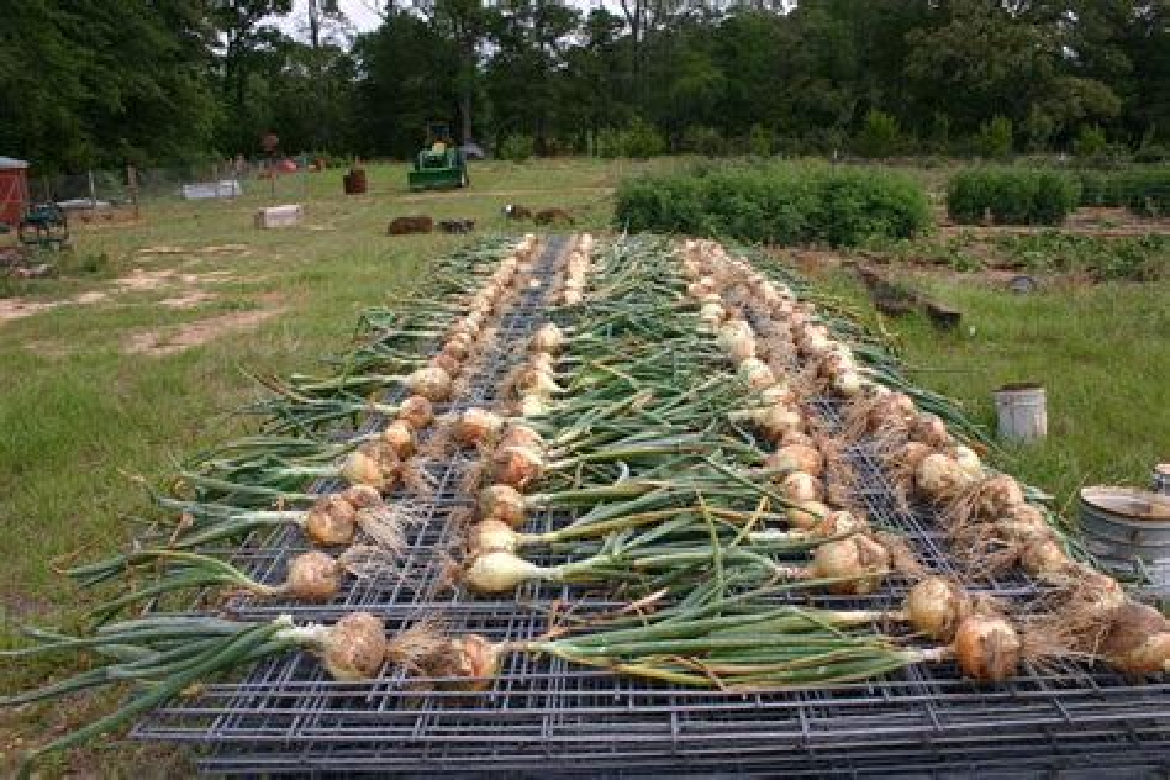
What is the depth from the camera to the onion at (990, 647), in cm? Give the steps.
Edge pixels: (950, 647), (1022, 647)
True span across the line of sight ≈ 13.5 cm
Span in the image = 1022 - 950 = 72 px
Focal length ≈ 930 px
Depth = focal length × true span / span in the image = 930 × 13.5 / 72 = 174.4 cm
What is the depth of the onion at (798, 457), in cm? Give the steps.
Edge pixels: (769, 456), (822, 461)
True span across the line of sight ≈ 14.8 cm
Span in the image = √((822 - 769)² + (461 - 456)²) = 53 px
Depth = focal length × true span / span in the image = 930 × 14.8 / 53 = 259.7 cm
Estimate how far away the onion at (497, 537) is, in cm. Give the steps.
Edge pixels: (468, 537), (519, 536)
True span across the line of sight ≈ 11.9 cm
Span in the image = √((519 - 468)² + (537 - 536)²) = 51 px
Depth = focal length × true span / span in the image = 930 × 11.9 / 51 = 217.0 cm
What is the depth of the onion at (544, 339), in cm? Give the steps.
Edge pixels: (530, 339), (565, 339)
True span across the line of sight ≈ 14.6 cm
Span in the image = 565 - 530 = 35 px
Depth = focal length × true span / span in the image = 930 × 14.6 / 35 = 387.9 cm
